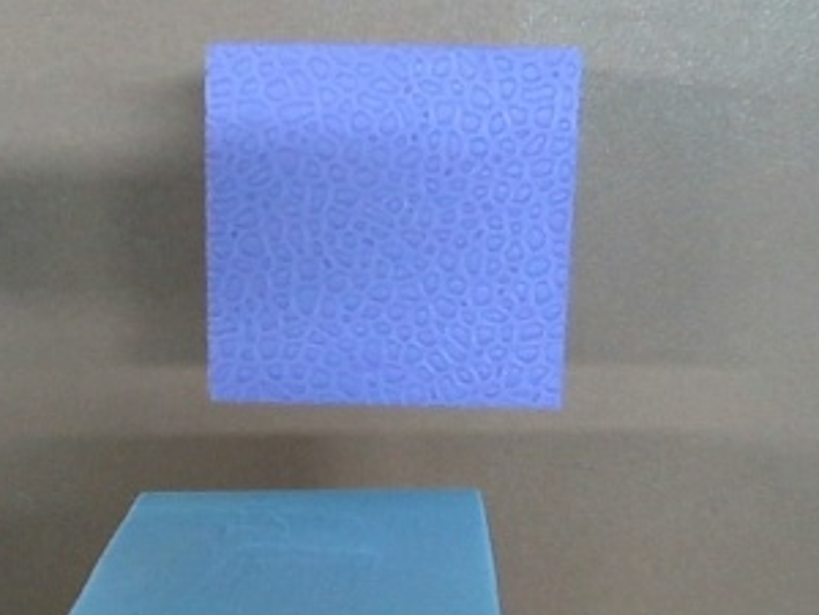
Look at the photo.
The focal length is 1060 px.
Q: What gripper opening do I need for the purple block? (in centimeters) Round it. Number only.
A: 6
Q: What's the z-distance of the purple block from the camera? (in centimeters) Round it. Number only.
A: 17
